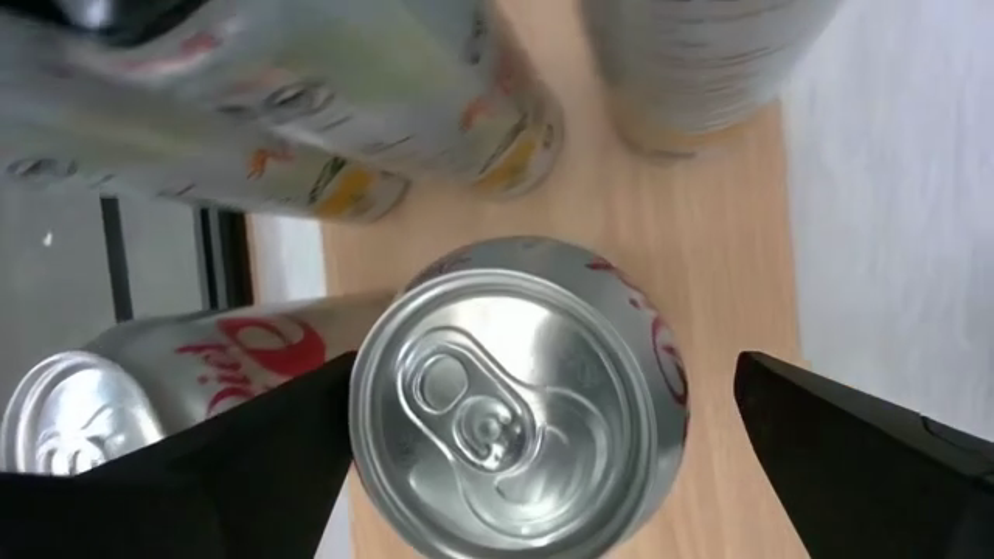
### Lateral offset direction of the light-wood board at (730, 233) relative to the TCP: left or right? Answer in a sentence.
Compared with the jaws, the light-wood board at (730, 233) is off to the right.

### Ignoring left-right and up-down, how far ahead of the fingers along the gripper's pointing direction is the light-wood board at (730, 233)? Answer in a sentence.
The forward offset of the light-wood board at (730, 233) from the gripper's fingertips along the tool axis is 84 millimeters.

